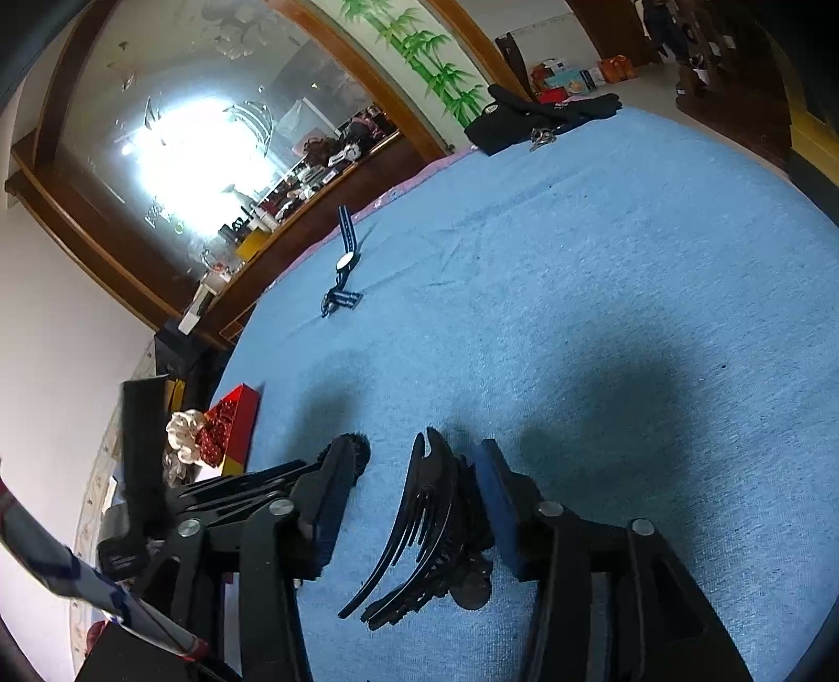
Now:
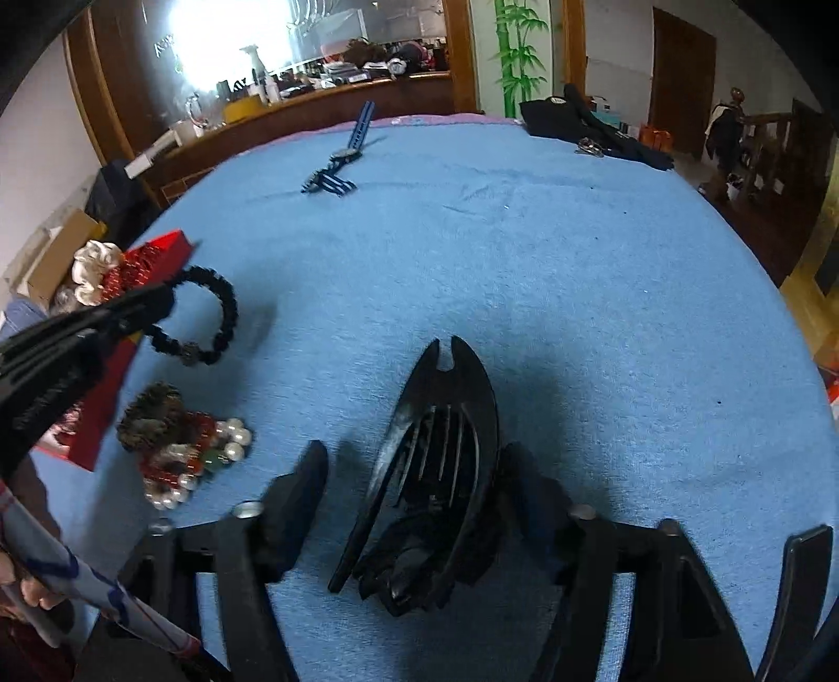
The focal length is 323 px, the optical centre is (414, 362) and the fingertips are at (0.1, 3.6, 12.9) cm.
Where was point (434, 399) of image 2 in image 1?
[422, 482]
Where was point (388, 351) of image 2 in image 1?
[408, 442]
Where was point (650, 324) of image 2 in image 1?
[626, 317]
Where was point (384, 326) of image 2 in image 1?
[403, 421]
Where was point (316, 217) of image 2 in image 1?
[339, 337]
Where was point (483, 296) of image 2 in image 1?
[469, 365]
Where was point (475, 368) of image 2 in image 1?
[443, 447]
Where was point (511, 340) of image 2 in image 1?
[495, 400]
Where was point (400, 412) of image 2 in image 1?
[403, 503]
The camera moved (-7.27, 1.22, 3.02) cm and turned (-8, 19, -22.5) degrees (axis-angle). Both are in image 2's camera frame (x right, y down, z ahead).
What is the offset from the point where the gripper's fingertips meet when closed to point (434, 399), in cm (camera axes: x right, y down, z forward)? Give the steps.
In image 1: (422, 482)
Lens distortion: small
Corrected for the turn = (422, 482) rotated by (8, -19, 22.5) degrees = (276, 413)
Parallax in x = 276 - 434 = -158 px
Pixels from centre = 276 - 414 = -138 px
Depth = (focal length * move right - pixels from centre * move ahead) / parallax = (323 * (-7.27) - (-138) * 3.02) / (-158) = (-2348.21 - (-416.76)) / (-158) = -1931.45 / (-158) = 12.2 cm
Right of the camera = (x - centre x) * depth / focal length = (434 - 414) * 12.2 / 323 = 0.8 cm
Down from the camera = (y - centre y) * depth / focal length = (399 - 362) * 12.2 / 323 = 1.4 cm
From the fingertips = (right, down, depth) - fingertips = (0.8, 1.4, 12.2) - (0.1, 3.6, 12.9) = (0.7, -2.2, -0.7) cm
Is that point where the fingertips would close? no
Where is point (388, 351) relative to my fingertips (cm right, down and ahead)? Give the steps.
In image 1: (408, 442)
Lens distortion: small
Corrected for the turn = (408, 442) rotated by (8, -19, 22.5) degrees = (276, 370)
Parallax in x = 276 - 388 = -112 px
Pixels from centre = 276 - 414 = -138 px
Depth = (focal length * move right - pixels from centre * move ahead) / parallax = (323 * (-7.27) - (-138) * 3.02) / (-112) = (-2348.21 - (-416.76)) / (-112) = -1931.45 / (-112) = 17.2 cm
Right of the camera = (x - centre x) * depth / focal length = (388 - 414) * 17.2 / 323 = -1.4 cm
Down from the camera = (y - centre y) * depth / focal length = (351 - 362) * 17.2 / 323 = -0.6 cm
From the fingertips = (right, down, depth) - fingertips = (-1.4, -0.6, 17.2) - (0.1, 3.6, 12.9) = (-1.5, -4.2, 4.3) cm
Is that point where the fingertips would close? no
